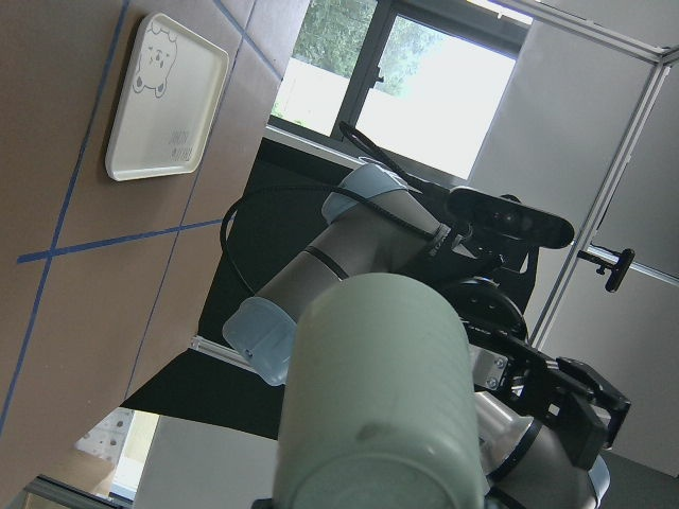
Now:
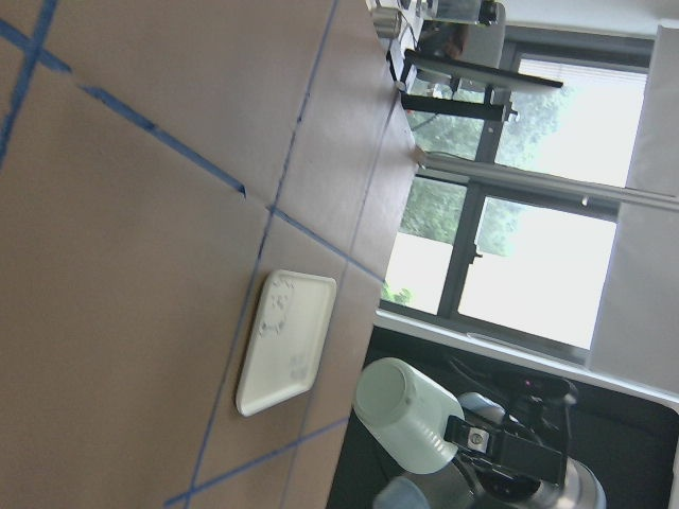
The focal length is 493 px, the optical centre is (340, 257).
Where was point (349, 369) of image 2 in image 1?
[237, 168]
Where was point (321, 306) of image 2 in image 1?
[210, 82]
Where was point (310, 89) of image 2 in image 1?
out of view
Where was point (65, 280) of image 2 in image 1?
out of view
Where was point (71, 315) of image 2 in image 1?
out of view
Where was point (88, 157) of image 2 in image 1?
out of view
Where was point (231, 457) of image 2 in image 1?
[102, 227]
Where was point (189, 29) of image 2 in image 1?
out of view
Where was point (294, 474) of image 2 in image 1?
[174, 261]
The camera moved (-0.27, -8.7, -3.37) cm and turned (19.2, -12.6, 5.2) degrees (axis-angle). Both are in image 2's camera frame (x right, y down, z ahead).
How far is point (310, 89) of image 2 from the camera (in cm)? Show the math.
Match in image 1: out of view, so can't triangulate
Estimated depth ~ 73.0 cm
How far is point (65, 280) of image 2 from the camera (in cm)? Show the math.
Match in image 1: out of view, so can't triangulate
Estimated depth ~ 40.5 cm
